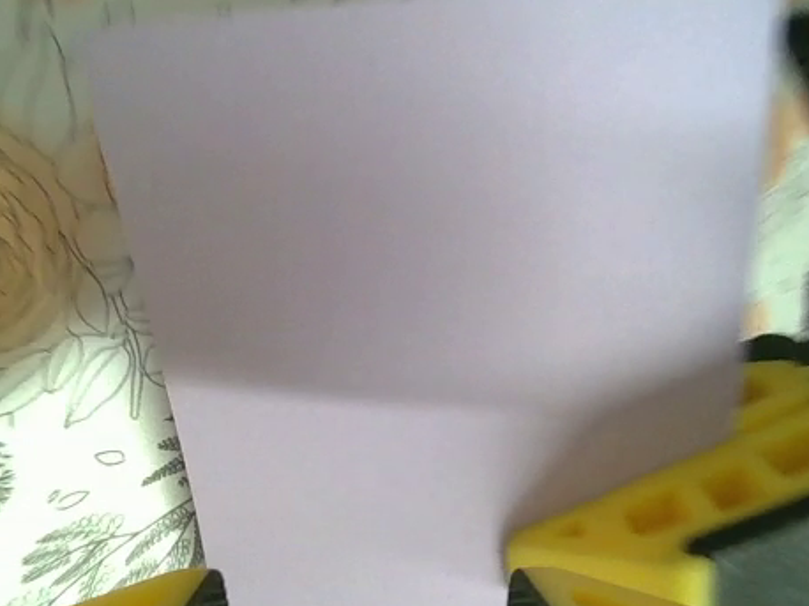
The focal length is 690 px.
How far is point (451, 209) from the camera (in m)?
0.104
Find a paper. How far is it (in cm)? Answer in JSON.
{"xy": [440, 230], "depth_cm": 10.5}
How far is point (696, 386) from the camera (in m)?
0.117
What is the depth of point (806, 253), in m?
0.279
